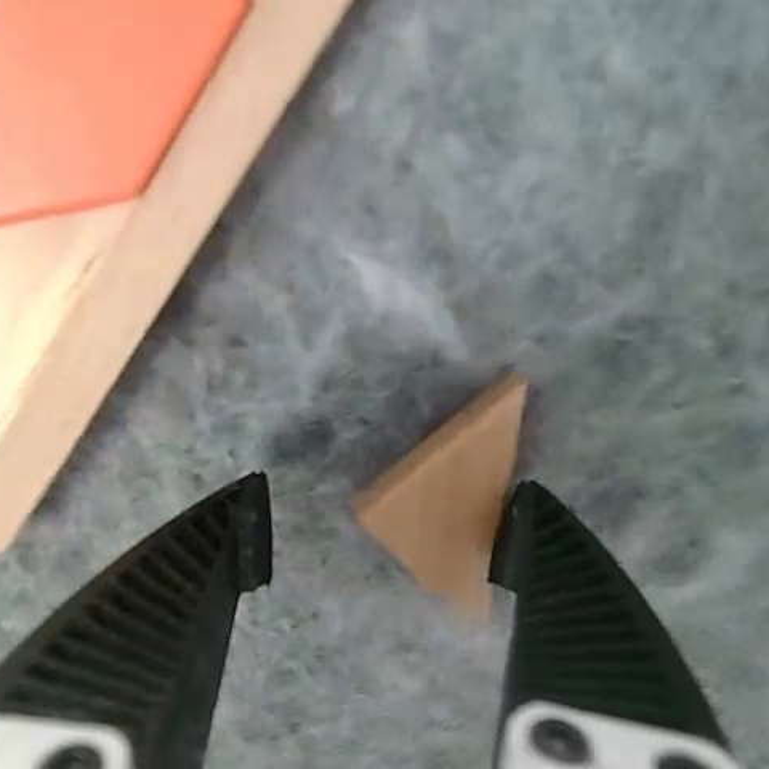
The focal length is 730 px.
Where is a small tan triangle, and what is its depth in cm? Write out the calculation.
Pixel: (449, 489)
Opposite edges: (381, 475), (505, 498)
Size in the image = √((505 − 381)² + (498 − 475)²) = 126 px
True size ≈ 2.1 cm
Depth = focal length × true size ÷ size in the image = 730 × 2.1 ÷ 126 = 12.2 cm
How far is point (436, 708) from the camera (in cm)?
14.6
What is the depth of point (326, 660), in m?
0.141
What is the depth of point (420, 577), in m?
0.129
